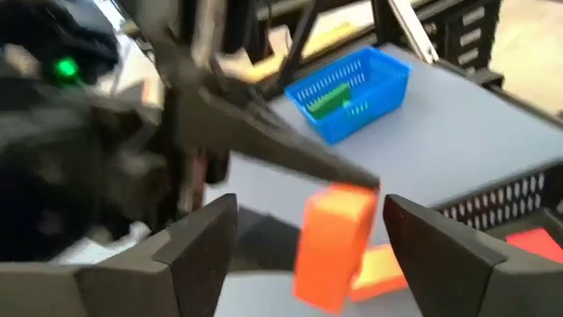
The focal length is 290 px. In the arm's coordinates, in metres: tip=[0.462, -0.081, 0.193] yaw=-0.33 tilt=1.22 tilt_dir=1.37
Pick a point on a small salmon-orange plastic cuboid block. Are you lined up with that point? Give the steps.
Small salmon-orange plastic cuboid block: pixel (333, 244)
Where the gripper would land if it went straight down: below the image
Error right in the image ≈ 0.008 m
Error up in the image ≈ -0.020 m, after correcting for the viewing angle (in raw pixels, the point is above the landing spot)
Image right, in the arm's axes = (cos(yaw), sin(yaw)) = (cos(-0.33), sin(-0.33)) = (0.946, -0.324)
Image up, in the arm's axes = (-sin(yaw), cos(yaw)) = (0.324, 0.946)
Move = error right * image right + error up * image up = 0.008 * (0.946, -0.324) + (-0.020) * (0.324, 0.946) = (0.001, -0.022) m
Target = tip + move = (0.462, -0.081) + (0.001, -0.022) = (0.463, -0.103) m
Length of the move = sqrt(0.001^2 + (-0.022)^2) = 0.022 m
Lined up (within 0.02 m)? 0.022 >= 0.02, so no
